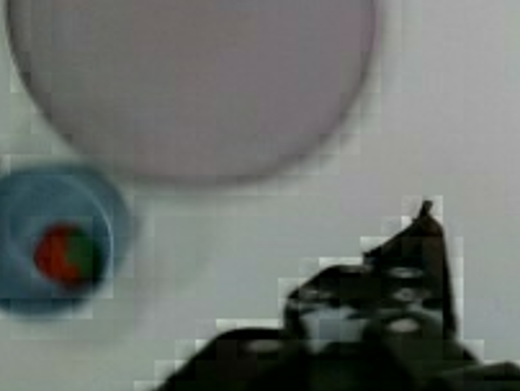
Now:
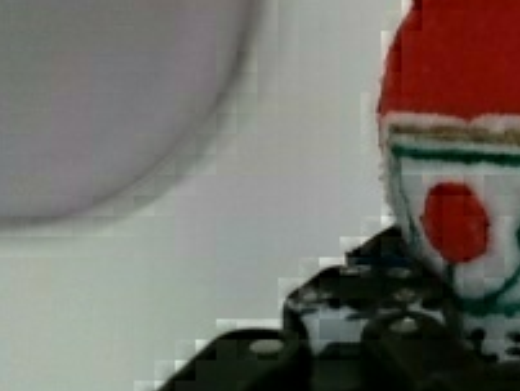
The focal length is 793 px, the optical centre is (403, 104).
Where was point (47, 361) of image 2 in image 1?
[126, 340]
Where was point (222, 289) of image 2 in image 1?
[220, 277]
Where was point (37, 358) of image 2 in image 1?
[119, 340]
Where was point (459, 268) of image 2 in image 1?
moved
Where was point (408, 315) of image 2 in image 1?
on the gripper
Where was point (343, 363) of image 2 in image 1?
on the gripper
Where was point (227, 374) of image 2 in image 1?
on the gripper
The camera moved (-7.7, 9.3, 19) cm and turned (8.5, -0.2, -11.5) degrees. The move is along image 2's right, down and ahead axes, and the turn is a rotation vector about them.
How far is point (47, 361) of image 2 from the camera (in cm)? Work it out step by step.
Match in image 1: (126, 340)
Lens distortion: small
With the camera's turn undone = (126, 340) rotated by (-8.5, 0.2, 11.5) degrees = (59, 409)
Parallax in y = 409 - 361 = 48 px
Pixels from centre = 409 - 104 = 305 px
Depth = (focal length * move down - pixels from centre * move ahead) / parallax = (793 * 9.3 - 305 * 19) / 48 = (7374.9 - 5795) / 48 = 1579.9 / 48 = 32.9 cm
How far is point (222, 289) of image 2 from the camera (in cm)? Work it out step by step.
Match in image 1: (220, 277)
Lens distortion: small
With the camera's turn undone = (220, 277) rotated by (-8.5, 0.2, 11.5) degrees = (171, 362)
Parallax in y = 362 - 289 = 73 px
Pixels from centre = 362 - 104 = 258 px
Depth = (focal length * move down - pixels from centre * move ahead) / parallax = (793 * 9.3 - 258 * 19) / 73 = (7374.9 - 4902) / 73 = 2472.9 / 73 = 33.9 cm
